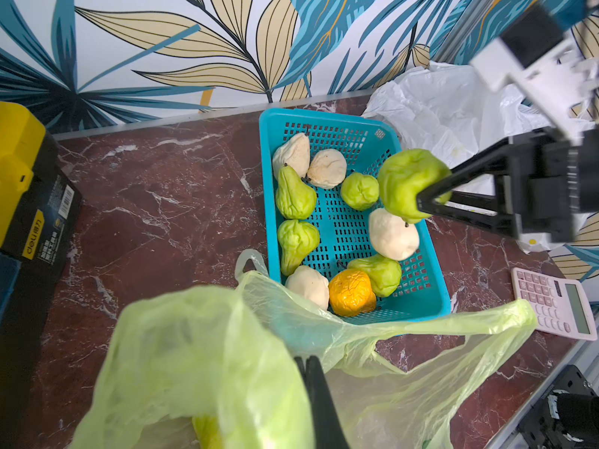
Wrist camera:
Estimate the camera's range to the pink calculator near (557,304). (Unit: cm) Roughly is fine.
52

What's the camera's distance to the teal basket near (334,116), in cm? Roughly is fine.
46

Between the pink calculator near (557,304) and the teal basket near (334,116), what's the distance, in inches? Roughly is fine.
24

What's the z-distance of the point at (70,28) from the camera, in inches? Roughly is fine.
14

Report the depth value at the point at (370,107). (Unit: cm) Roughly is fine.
59

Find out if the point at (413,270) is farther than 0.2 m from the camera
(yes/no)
yes

